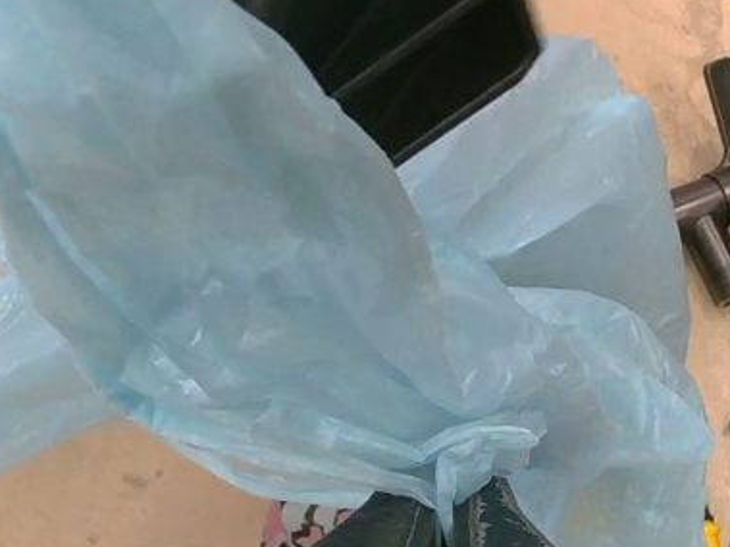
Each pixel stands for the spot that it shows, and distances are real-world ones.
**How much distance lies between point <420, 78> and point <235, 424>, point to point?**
63 millimeters

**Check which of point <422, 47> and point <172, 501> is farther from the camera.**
point <172, 501>

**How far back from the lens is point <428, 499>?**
113 millimeters

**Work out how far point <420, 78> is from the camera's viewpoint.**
139 millimeters

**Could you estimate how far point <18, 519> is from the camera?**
373 millimeters

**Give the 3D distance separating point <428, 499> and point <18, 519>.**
312 millimeters

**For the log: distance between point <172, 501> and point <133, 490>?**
18 millimeters

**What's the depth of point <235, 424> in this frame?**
126 millimeters

